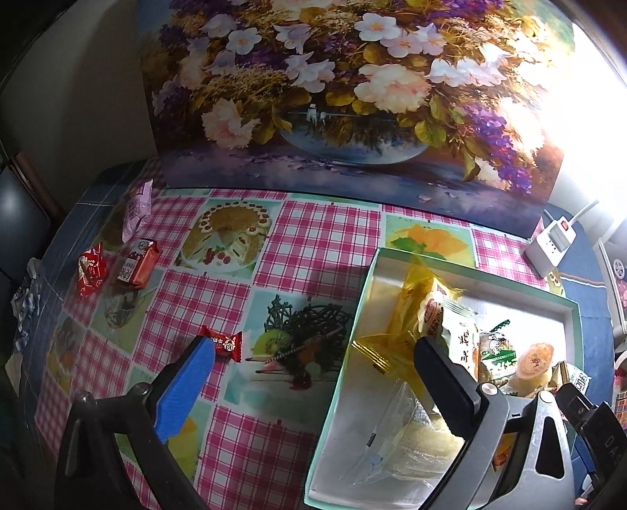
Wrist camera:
A string stretched from the pale purple packet at pixel (135,214) to the checked tablecloth at pixel (321,232) would measure 27.9 cm.
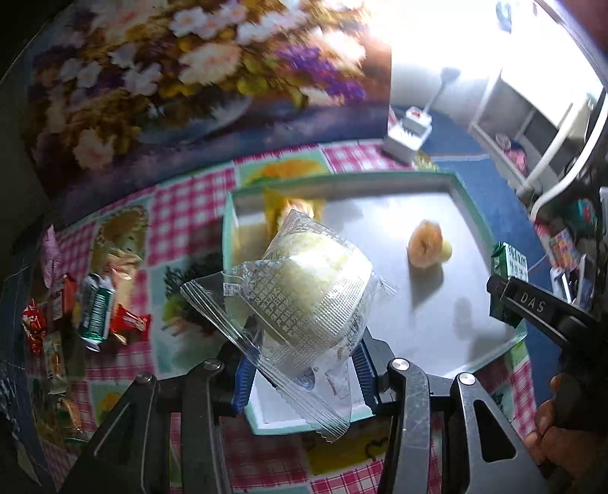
A string stretched from the small round yellow cake at pixel (426,243) to the spot at pixel (200,271) would measure 22.8 cm.
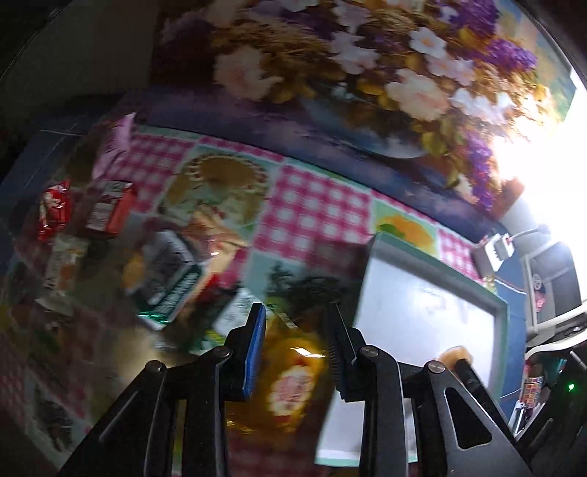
A string stretched from the green-and-white box at pixel (171,286) to the red-brown box at pixel (110,211) would measure 13.1 cm.
